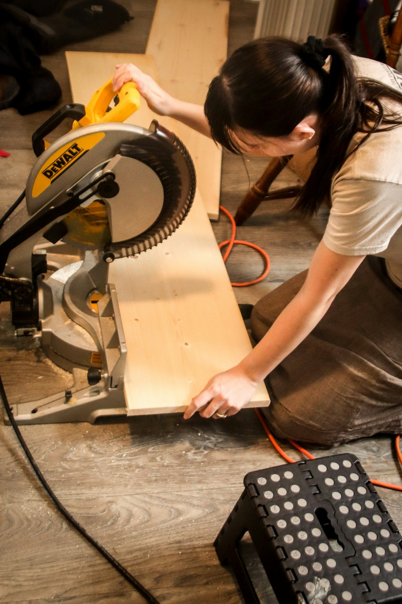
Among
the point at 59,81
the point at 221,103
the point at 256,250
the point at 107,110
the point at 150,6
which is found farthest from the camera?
the point at 150,6

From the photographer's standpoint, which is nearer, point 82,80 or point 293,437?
point 293,437

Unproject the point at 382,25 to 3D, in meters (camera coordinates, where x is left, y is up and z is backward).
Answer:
(-0.65, 0.99, -1.93)

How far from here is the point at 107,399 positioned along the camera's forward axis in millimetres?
1289

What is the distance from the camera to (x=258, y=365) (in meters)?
1.19

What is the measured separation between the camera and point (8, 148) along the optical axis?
6.82ft

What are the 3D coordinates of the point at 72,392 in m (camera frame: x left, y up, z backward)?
(0.32, -0.22, -1.31)

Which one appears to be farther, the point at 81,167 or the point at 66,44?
the point at 66,44

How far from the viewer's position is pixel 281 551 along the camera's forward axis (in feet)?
3.05

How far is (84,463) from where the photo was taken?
128 cm

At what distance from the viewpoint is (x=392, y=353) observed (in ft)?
4.35

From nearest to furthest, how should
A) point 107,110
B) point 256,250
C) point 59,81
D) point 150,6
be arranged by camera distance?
point 107,110, point 256,250, point 59,81, point 150,6

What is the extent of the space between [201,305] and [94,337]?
0.29 meters

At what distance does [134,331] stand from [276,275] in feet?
2.26

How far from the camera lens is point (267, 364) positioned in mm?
1187

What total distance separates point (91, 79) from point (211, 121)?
130 centimetres

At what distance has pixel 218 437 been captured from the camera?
4.53ft

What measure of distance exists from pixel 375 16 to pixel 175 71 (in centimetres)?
86

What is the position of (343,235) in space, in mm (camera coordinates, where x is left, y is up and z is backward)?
(-264, 124, -998)

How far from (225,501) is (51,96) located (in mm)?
1830

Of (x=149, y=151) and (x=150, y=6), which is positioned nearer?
(x=149, y=151)

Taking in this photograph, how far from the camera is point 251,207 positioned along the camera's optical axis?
1943 mm

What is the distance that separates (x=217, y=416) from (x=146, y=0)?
275cm
